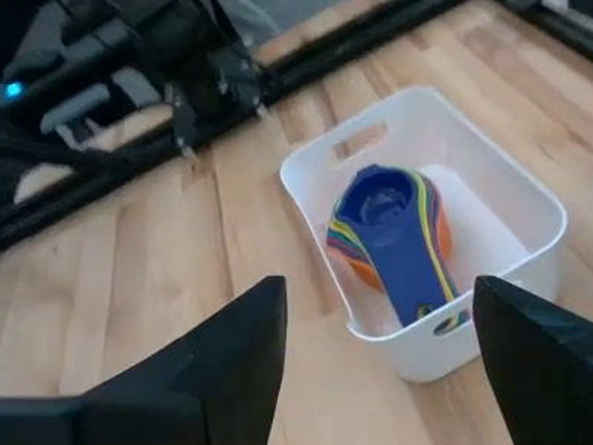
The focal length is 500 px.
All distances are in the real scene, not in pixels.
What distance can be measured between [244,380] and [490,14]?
0.59 m

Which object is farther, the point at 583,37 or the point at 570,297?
the point at 583,37

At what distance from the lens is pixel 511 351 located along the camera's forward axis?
0.09m

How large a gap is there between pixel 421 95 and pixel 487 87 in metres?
0.13

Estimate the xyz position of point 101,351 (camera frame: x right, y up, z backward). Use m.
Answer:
(-0.178, -0.119, -0.474)

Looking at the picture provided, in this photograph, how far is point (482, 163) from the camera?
1.120 ft

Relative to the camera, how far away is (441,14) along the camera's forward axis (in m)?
0.59

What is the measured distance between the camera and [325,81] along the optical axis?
0.61m

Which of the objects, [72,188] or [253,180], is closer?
[253,180]

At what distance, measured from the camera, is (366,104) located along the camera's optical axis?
21.34 inches

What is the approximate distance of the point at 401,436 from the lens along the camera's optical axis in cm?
30.2

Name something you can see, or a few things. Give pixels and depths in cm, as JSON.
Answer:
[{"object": "measuring cups", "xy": [391, 229], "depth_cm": 31.0}, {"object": "basket", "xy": [528, 221], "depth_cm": 31.2}]

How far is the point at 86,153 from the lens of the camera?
0.64m

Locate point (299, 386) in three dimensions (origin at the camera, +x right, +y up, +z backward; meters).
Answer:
(0.003, -0.117, -0.357)

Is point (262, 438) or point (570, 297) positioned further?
point (570, 297)

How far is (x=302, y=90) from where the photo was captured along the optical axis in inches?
24.38

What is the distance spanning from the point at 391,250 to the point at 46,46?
0.97 meters

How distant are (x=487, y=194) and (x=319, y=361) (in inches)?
6.98
